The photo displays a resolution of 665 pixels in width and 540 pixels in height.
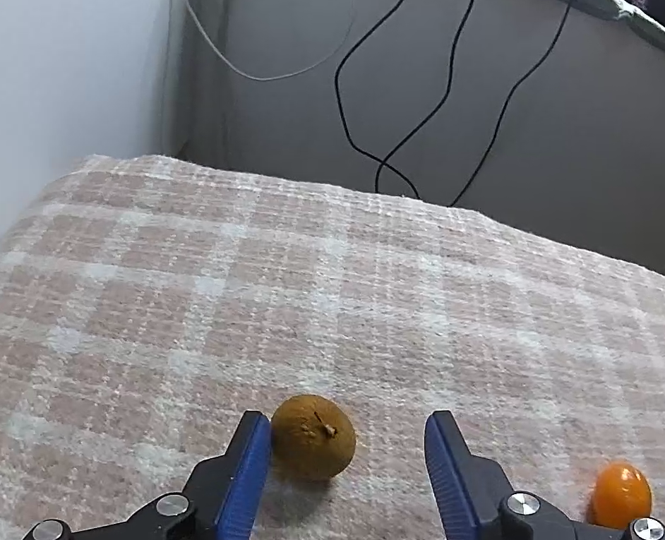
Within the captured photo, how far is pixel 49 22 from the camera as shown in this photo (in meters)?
0.183

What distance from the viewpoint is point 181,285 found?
0.173m

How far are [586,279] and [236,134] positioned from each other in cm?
42.7

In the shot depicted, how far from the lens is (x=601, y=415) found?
0.162 metres

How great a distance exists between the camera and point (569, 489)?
133 mm

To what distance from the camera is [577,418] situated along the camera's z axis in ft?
0.521

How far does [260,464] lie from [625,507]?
12.8cm

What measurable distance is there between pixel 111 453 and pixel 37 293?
3.29 inches

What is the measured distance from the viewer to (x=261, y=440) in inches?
4.29

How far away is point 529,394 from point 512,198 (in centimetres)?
45.1

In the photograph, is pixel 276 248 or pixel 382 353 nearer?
pixel 382 353

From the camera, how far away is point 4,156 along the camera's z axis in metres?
0.180

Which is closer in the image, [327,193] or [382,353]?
[382,353]

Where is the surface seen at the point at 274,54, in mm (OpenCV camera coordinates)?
(-67, -244, 445)

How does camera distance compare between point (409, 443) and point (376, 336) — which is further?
point (376, 336)

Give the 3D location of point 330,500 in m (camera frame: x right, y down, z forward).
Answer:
(-0.001, 0.071, 0.121)

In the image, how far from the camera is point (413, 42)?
16.40 inches
